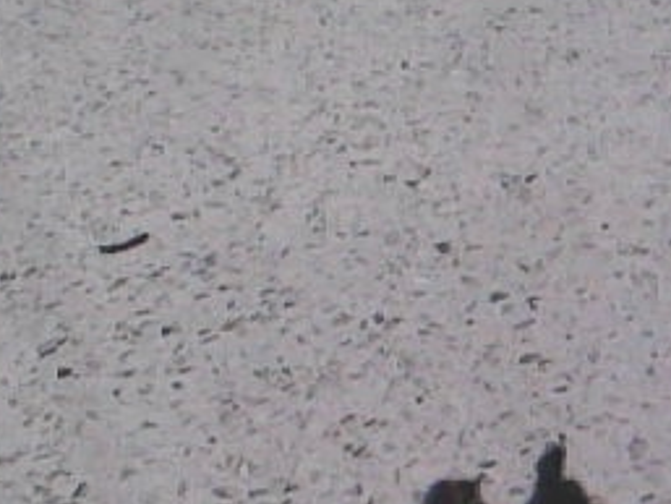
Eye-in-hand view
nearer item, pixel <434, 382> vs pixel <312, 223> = Pixel <434, 382>.
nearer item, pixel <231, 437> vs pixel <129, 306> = Pixel <231, 437>.
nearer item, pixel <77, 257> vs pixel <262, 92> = Pixel <77, 257>.
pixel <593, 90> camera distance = 26.4 centimetres.
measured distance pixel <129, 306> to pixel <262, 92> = 7.4 centimetres.
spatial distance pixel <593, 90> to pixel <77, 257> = 10.8 centimetres.
